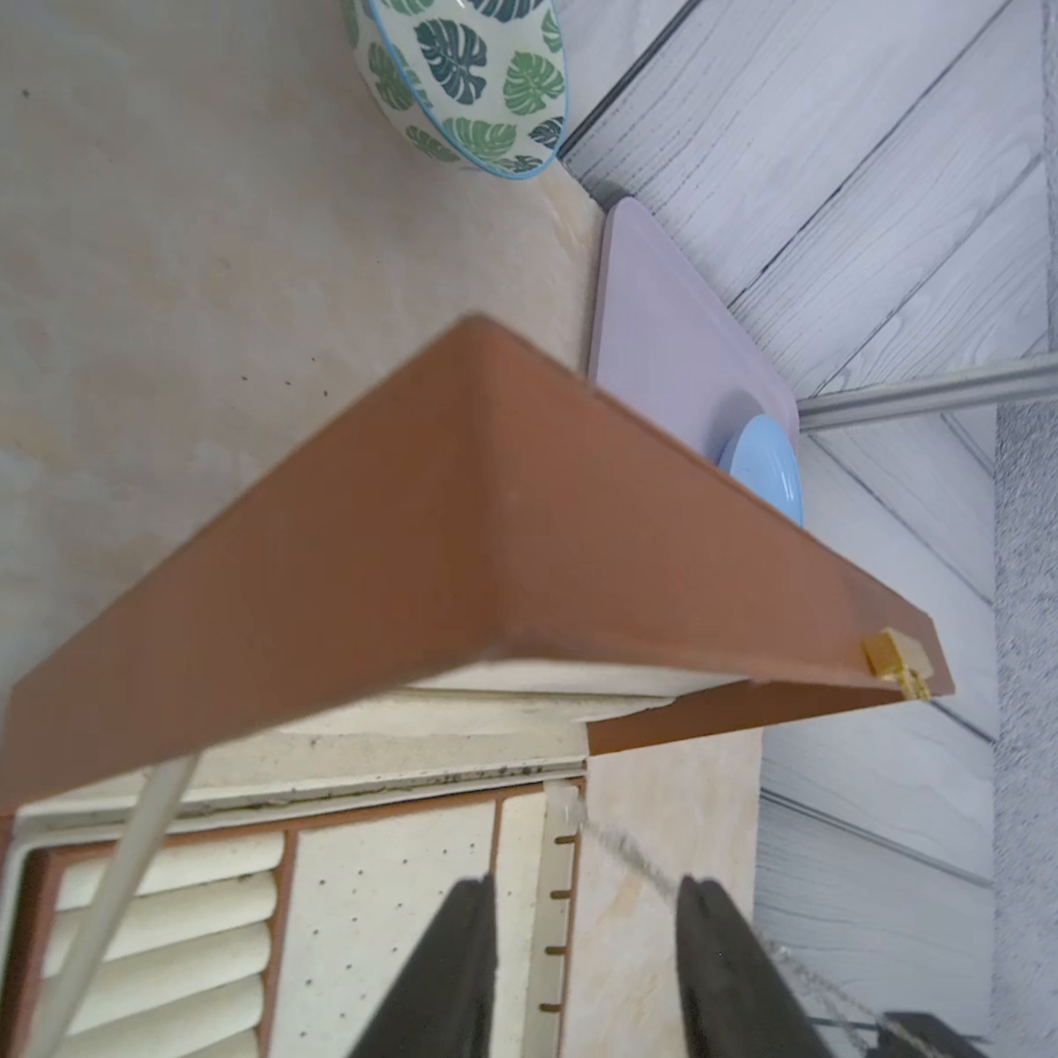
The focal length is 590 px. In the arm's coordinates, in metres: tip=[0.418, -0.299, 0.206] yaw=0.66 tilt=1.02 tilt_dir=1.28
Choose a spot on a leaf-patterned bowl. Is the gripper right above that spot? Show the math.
Leaf-patterned bowl: pixel (458, 63)
Going straight down, the gripper lands at: (147, 734)
Error right in the picture: about 0.110 m
Error up in the picture: about 0.285 m
Picture right, in the arm's axes = (cos(yaw), sin(yaw)) = (cos(0.66), sin(0.66)) = (0.790, 0.613)
Picture up, in the arm's axes = (-sin(yaw), cos(yaw)) = (-0.613, 0.790)
Move = error right * picture right + error up * picture up = 0.110 * (0.790, 0.613) + 0.285 * (-0.613, 0.790) = (-0.088, 0.293) m
New position = tip + move = (0.418, -0.299) + (-0.088, 0.293) = (0.330, -0.006) m
Distance to move = sqrt((-0.088)^2 + 0.293^2) = 0.306 m
Lined up (within 0.02 m)? 0.306 >= 0.02, so no
